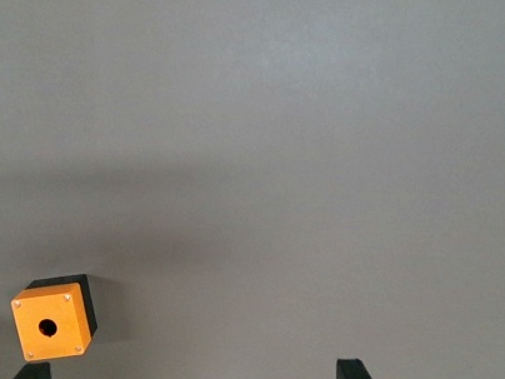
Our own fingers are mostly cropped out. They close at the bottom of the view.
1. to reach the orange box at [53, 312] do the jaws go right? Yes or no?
no
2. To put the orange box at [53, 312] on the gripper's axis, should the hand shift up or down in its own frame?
down
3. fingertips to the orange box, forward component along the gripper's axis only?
37.6 centimeters
